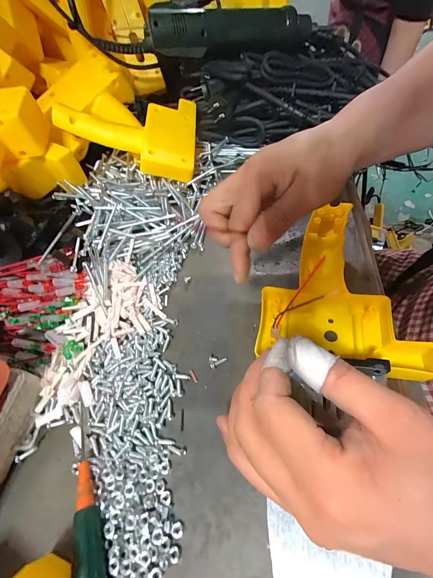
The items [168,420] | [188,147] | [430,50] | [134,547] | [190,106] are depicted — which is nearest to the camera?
[134,547]

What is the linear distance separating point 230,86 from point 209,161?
0.303 ft

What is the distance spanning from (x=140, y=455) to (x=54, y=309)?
15.7cm

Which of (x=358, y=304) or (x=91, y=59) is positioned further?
(x=91, y=59)

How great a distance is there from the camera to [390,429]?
0.102m

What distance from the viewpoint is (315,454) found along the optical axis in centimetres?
10.1

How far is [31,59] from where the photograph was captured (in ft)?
1.299

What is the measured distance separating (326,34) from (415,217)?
1255 millimetres

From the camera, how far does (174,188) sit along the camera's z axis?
1.114ft

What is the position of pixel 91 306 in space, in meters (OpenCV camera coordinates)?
(-0.116, 0.018, 0.271)

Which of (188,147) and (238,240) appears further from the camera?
(188,147)

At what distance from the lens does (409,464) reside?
0.093 meters

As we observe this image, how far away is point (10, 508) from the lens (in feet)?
0.607

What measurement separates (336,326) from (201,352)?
113mm

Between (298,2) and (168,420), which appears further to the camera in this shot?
(298,2)

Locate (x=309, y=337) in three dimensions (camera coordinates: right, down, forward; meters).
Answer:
(0.078, 0.040, 0.222)

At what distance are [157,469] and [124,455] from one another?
0.025 meters

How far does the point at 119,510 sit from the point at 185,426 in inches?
2.33

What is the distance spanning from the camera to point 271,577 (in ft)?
0.467

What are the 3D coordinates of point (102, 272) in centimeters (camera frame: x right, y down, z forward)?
(-11.2, -1.6, 28.8)

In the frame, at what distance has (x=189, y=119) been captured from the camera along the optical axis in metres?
0.357

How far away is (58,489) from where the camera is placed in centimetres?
18.8

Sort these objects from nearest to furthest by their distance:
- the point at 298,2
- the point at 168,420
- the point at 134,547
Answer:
the point at 134,547 < the point at 168,420 < the point at 298,2
